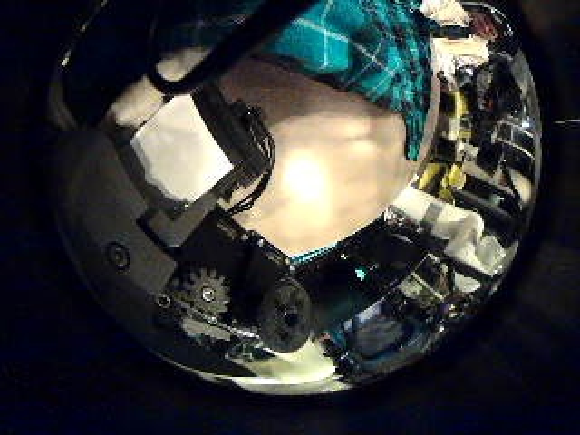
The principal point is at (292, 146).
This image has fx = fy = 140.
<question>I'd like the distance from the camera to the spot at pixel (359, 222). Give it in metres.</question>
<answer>0.231 meters</answer>
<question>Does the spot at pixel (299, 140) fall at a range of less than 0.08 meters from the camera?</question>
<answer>Nope</answer>
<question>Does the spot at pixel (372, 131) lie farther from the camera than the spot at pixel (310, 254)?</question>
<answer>Nope</answer>
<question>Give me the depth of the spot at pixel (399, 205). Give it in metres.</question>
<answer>0.321 meters</answer>
